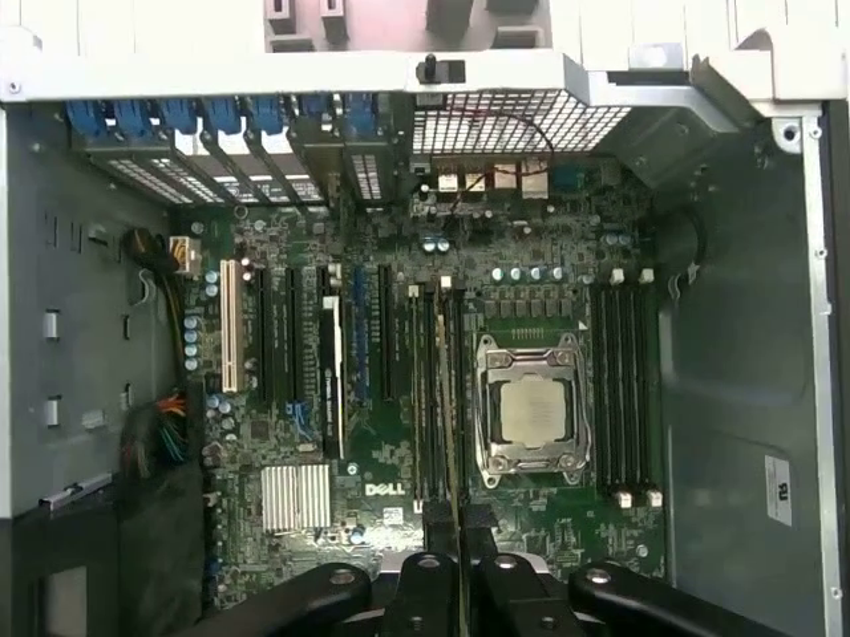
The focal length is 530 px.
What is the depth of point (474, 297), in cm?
35.9
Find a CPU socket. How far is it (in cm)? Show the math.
Location: (533, 430)
Endpoints: (531, 350), (533, 472)
Apparent size = √((533 − 531)² + (472 − 350)²) = 122 px
True size ≈ 8.2 cm
Depth = focal length × true size / apparent size = 530 × 8.2 / 122 = 35.6 cm
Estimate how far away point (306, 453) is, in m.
0.352
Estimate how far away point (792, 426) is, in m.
0.239
